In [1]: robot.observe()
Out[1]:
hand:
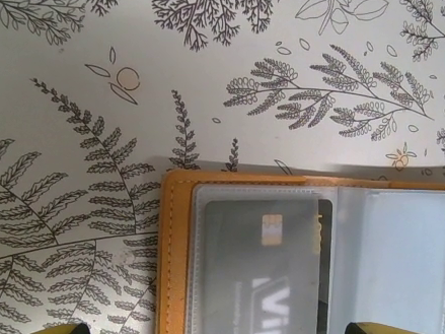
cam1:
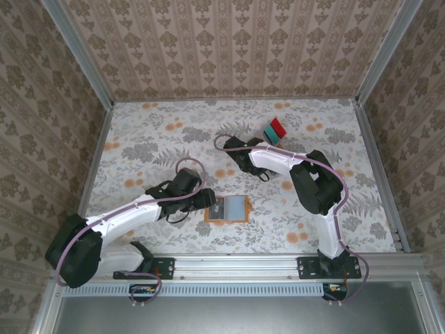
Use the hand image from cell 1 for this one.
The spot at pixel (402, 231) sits 16.8 cm from the camera.
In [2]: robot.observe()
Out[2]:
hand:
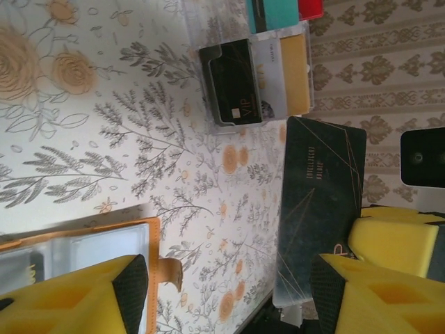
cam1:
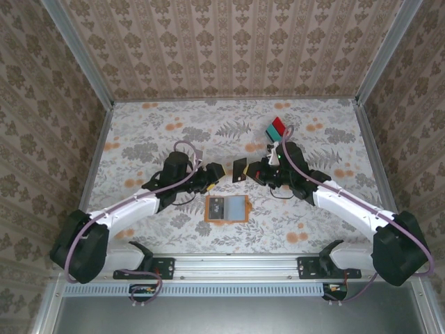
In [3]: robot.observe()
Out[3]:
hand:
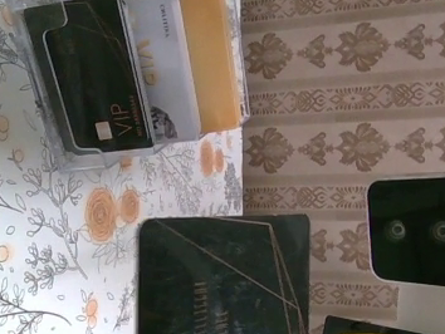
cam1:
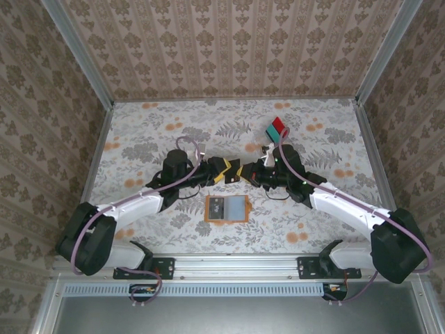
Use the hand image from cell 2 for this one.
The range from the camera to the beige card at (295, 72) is 30.7 cm.
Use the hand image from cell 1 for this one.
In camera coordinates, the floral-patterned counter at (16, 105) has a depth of 11.5 cm.
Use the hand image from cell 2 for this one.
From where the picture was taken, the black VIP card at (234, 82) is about 29.6 cm away.
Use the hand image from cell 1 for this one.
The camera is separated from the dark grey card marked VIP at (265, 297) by 14.0 cm.
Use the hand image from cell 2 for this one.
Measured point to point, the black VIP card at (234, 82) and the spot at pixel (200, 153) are 8.7 cm apart.
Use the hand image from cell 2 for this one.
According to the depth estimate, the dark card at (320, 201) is 12.9 cm from the camera.
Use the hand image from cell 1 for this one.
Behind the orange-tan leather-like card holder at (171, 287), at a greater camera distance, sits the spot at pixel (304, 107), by 3.2 cm.
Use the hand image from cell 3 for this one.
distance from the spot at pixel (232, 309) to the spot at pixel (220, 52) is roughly 23.6 cm
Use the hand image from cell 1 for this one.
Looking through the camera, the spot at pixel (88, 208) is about 12.4 cm away.
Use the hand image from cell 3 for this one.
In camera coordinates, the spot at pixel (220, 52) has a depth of 31.7 cm.
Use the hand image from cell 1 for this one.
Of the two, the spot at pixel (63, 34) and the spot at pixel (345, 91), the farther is the spot at pixel (345, 91).
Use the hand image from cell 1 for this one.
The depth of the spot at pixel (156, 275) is 13.4 cm.
